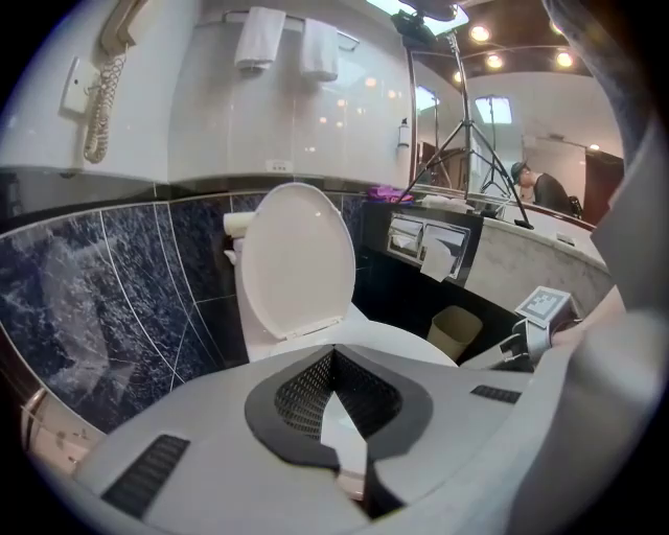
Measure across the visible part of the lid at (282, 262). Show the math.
Real size ≈ 34.4 cm
Endpoints: (241, 275), (351, 241)
Size in pixels = sqrt((351 - 241)^2 + (275 - 241)^2) = 115 px
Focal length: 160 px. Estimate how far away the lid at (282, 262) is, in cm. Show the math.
Distance from the camera = focal length * real size / size in pixels = 160 * 34.4 / 115 = 47.9 cm
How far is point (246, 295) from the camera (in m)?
0.384
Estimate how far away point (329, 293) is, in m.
0.517
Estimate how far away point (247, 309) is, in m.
0.507
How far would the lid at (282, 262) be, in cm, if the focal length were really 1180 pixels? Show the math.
Distance from the camera = focal length * real size / size in pixels = 1180 * 34.4 / 115 = 353.0 cm
